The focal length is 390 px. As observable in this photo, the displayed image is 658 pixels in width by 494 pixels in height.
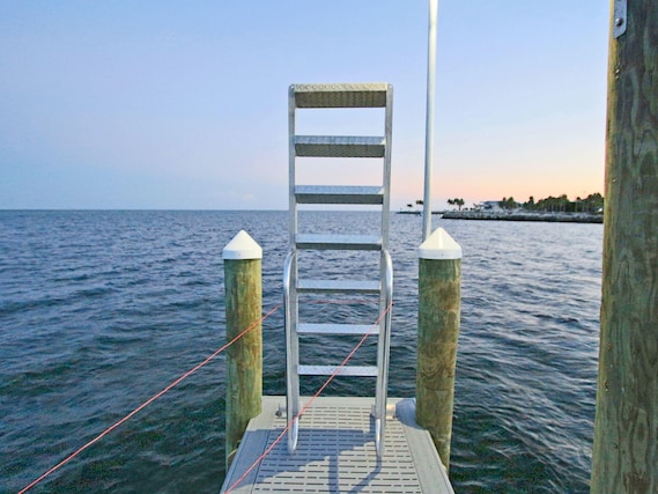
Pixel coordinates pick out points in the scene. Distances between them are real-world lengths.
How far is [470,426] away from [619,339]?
5.32 m

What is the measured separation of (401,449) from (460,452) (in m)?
2.34

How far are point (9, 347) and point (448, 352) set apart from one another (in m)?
10.2

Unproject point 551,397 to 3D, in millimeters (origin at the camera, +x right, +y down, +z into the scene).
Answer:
(3954, 2679, 6992)

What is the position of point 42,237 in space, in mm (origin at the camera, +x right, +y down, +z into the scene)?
(-31996, -1032, 43162)

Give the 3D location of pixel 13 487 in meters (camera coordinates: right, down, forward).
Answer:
(-3.89, 2.96, 4.76)

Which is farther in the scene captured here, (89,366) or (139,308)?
(139,308)

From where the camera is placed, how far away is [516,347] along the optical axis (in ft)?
30.7

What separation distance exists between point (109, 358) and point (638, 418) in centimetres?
951

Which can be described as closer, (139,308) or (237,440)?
(237,440)

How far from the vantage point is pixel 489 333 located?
405 inches

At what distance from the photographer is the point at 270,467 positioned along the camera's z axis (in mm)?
3350

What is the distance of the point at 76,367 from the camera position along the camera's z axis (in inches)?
317

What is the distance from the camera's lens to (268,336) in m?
10.0

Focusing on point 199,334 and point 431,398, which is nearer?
point 431,398

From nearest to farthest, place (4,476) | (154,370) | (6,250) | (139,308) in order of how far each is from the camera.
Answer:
1. (4,476)
2. (154,370)
3. (139,308)
4. (6,250)

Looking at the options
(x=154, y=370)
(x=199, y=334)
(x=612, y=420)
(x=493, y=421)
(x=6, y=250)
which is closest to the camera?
(x=612, y=420)

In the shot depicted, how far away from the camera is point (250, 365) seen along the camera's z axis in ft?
13.3

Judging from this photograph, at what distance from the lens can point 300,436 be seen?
3796 millimetres

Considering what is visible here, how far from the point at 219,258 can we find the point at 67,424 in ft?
65.2

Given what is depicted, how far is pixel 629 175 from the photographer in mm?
1371

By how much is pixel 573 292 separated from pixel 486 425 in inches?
480

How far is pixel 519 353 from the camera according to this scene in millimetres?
9024
